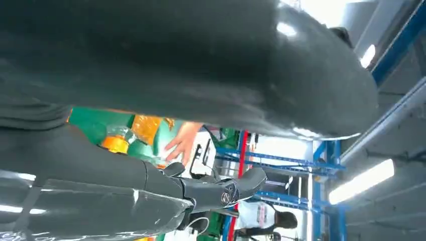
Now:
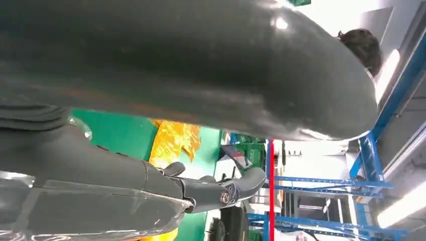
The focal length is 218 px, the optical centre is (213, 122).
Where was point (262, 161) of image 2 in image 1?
[236, 137]
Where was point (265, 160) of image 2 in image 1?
[239, 136]
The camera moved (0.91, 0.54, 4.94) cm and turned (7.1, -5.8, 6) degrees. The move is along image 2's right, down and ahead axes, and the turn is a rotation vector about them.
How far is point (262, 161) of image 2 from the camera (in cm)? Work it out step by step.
In image 1: (236, 137)
Lens distortion: small
Without the rotation = (236, 137) rotated by (-7.1, 5.8, -6) degrees = (262, 161)
Shift in x = 262 − 262 = 0 px, too small to triangulate
Depth ≈ 248.3 cm
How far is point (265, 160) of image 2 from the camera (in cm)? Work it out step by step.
In image 1: (239, 136)
Lens distortion: small
Without the rotation = (239, 136) rotated by (-7.1, 5.8, -6) degrees = (265, 160)
Shift in x = 265 − 265 = 0 px, too small to triangulate
Depth ≈ 252.7 cm
